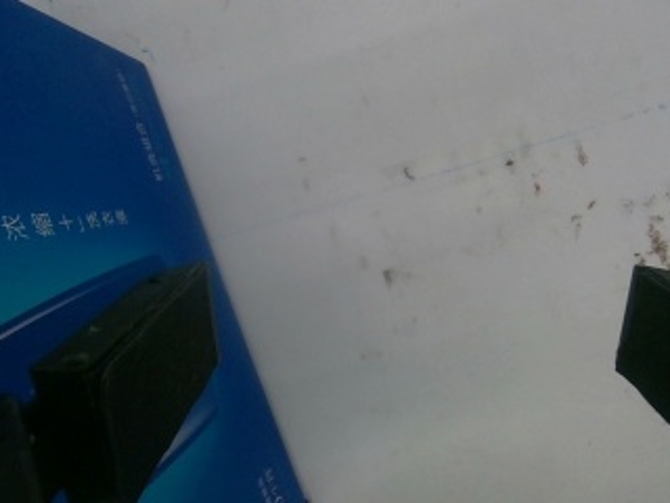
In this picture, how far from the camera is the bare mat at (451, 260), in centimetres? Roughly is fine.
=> 21cm.
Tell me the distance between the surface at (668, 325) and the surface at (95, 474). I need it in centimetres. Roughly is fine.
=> 9cm.
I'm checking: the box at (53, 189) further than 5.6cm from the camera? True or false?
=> True.
